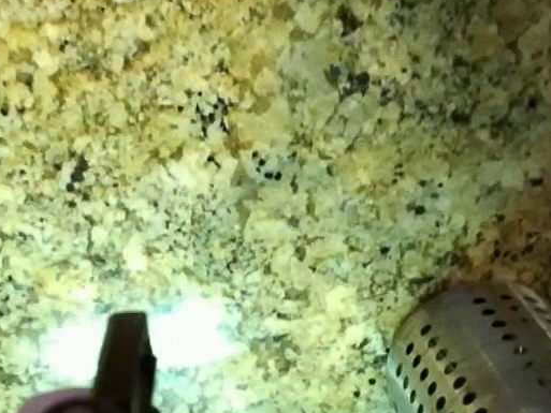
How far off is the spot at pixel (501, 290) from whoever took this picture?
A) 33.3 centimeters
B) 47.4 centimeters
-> B) 47.4 centimeters
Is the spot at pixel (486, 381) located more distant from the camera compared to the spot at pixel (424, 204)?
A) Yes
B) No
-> B) No
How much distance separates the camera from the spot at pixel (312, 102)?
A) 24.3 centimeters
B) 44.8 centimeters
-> B) 44.8 centimeters
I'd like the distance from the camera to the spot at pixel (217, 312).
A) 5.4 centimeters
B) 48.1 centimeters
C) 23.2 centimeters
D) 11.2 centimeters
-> B) 48.1 centimeters
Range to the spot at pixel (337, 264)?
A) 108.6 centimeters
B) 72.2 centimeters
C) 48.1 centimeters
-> C) 48.1 centimeters
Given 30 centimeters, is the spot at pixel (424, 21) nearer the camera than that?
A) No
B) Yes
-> A) No
